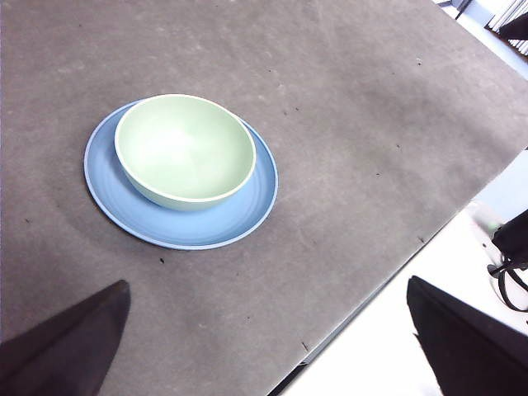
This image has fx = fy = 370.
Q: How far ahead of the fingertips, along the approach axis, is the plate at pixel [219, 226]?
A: 10.0 in.
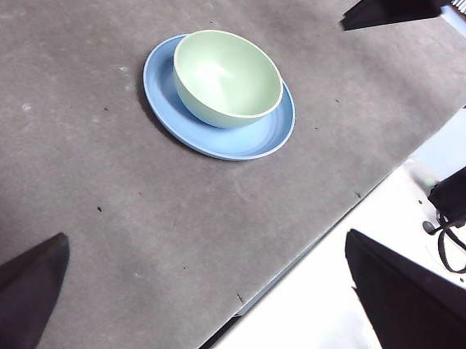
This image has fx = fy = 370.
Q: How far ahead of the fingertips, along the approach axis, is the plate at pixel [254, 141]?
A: 13.2 in.
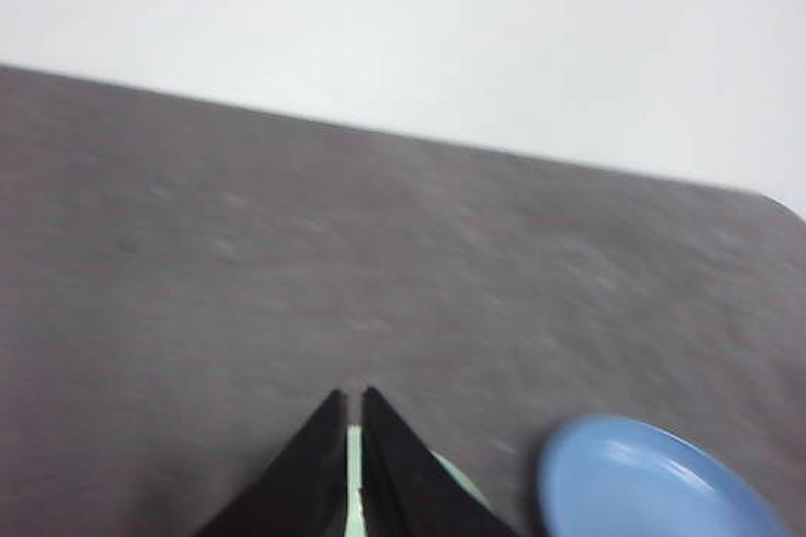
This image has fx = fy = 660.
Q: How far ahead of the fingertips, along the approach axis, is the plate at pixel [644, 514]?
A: 10.8 in.
